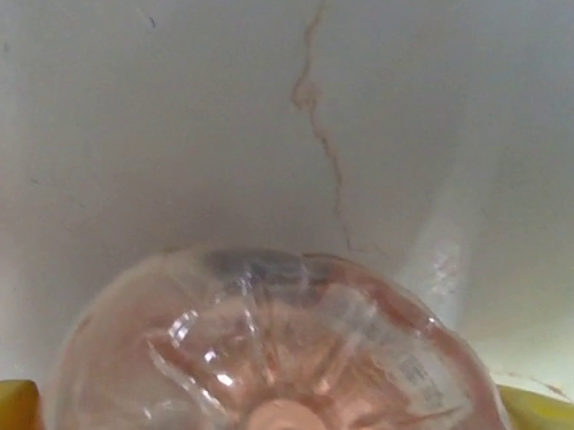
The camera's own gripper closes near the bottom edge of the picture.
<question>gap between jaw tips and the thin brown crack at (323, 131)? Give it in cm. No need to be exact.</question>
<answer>5</answer>
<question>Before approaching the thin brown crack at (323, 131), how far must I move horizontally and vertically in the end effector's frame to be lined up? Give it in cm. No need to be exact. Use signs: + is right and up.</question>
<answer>1, 5</answer>
